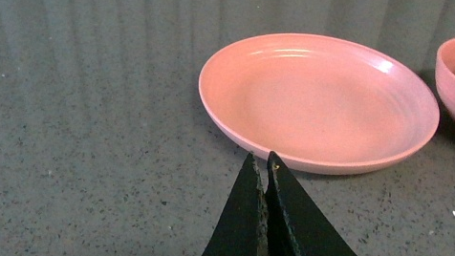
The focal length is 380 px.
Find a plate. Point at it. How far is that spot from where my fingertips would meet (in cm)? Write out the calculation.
Where the fingertips would meet: at (253, 157), depth ≈ 10.2 cm
Plate: at (327, 102), depth ≈ 33.9 cm
Ahead = object depth − fingertip depth = 33.9 − 10.2 = 23.7 cm
Right of the fingertips ≈ 8.7 cm
Down from the fingertips ≈ 0.1 cm
Distance = √(ahead² + right² + down²) = √(23.7² + 8.7² + 0.1²) = 25.2 cm
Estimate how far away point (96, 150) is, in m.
0.288
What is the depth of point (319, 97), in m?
0.346
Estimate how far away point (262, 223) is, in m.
0.073
